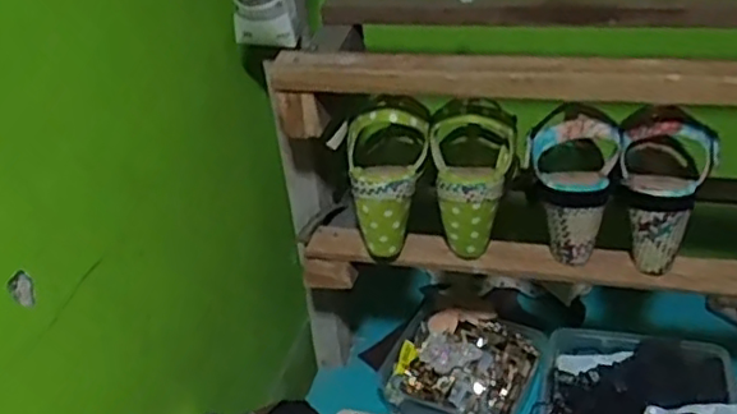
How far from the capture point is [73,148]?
1.745ft

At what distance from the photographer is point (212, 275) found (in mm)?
766

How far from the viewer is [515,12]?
75.3cm

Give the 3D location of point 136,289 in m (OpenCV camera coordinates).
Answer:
(-0.192, 0.068, 0.617)

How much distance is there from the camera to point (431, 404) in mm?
815

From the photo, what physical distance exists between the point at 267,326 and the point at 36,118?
44.9 cm

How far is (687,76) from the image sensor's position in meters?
0.600

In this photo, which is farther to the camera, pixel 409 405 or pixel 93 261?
pixel 409 405

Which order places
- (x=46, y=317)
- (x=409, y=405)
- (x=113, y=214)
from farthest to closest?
(x=409, y=405)
(x=113, y=214)
(x=46, y=317)

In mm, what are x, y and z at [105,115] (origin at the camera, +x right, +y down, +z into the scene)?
(-199, -69, 568)

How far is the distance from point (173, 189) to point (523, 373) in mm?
443

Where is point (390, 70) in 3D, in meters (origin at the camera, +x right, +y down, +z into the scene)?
(0.019, -0.118, 0.650)

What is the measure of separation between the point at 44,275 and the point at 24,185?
0.210 ft

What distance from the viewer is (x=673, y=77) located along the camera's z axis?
0.602 metres

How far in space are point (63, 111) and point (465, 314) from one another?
0.561 metres

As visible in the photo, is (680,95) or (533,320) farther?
(533,320)

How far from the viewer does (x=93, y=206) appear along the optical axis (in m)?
0.546

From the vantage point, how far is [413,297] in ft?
3.600

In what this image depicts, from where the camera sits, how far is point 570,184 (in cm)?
66.5

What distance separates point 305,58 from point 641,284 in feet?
1.247

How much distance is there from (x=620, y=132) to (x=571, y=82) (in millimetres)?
85

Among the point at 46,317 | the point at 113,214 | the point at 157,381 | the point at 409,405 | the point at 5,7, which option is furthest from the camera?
the point at 409,405

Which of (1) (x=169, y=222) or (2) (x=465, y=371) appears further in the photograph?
(2) (x=465, y=371)
